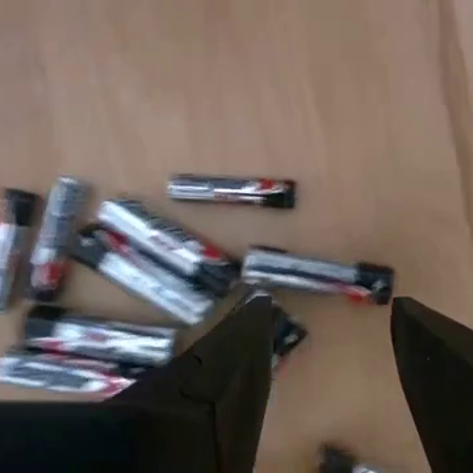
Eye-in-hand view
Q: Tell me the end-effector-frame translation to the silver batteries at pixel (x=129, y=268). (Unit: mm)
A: 66 mm to the left, 0 mm up and 29 mm forward
